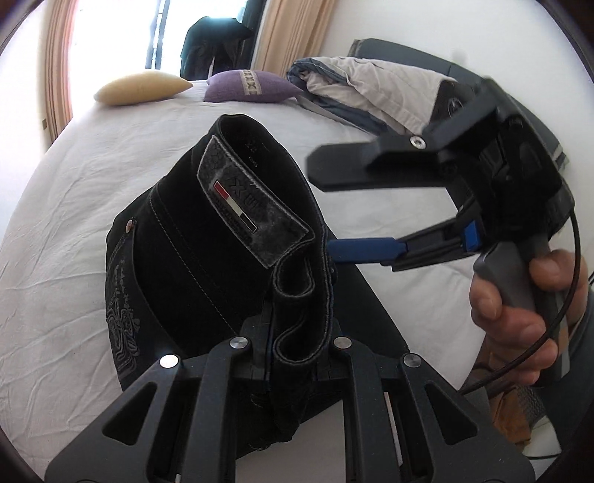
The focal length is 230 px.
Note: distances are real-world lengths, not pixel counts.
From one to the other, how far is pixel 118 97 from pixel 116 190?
0.60 metres

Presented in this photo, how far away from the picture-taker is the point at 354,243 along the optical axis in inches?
7.14

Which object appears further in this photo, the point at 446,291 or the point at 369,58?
the point at 369,58

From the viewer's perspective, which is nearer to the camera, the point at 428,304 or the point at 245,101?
the point at 428,304

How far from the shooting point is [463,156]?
0.243 ft

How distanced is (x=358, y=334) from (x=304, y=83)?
3.612 ft

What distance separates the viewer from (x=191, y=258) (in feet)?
0.42

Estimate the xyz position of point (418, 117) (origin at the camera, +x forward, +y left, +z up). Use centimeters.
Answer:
(69.6, -49.4, 46.9)

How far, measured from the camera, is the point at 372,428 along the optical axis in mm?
38

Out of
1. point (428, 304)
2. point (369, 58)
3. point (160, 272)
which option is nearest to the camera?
point (160, 272)

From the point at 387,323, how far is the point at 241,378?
0.23 m

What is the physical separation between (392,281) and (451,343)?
144 millimetres

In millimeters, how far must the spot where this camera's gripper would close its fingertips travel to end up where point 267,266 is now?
24

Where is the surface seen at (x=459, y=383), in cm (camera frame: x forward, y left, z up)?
(21.2, -24.2, -20.7)

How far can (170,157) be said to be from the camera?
406 mm

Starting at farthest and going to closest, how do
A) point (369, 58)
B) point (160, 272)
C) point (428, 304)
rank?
1. point (369, 58)
2. point (428, 304)
3. point (160, 272)

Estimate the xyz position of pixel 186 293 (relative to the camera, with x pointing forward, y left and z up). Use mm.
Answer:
(125, 62, -32)

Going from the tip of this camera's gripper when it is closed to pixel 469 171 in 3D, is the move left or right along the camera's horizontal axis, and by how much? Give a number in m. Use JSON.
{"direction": "right", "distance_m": 0.083}

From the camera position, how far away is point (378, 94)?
2.454ft

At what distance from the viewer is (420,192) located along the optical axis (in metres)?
0.59

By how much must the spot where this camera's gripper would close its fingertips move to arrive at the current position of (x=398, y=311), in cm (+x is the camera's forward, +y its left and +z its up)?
(15.4, -15.0, -6.6)

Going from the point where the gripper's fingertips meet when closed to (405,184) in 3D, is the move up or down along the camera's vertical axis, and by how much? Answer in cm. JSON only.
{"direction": "up", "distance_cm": 6.0}

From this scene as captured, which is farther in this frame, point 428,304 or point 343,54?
point 343,54

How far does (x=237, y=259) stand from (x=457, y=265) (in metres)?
0.48

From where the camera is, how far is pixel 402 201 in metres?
0.51

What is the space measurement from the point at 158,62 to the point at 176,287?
8.117ft

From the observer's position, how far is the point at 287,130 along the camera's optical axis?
64.0 centimetres
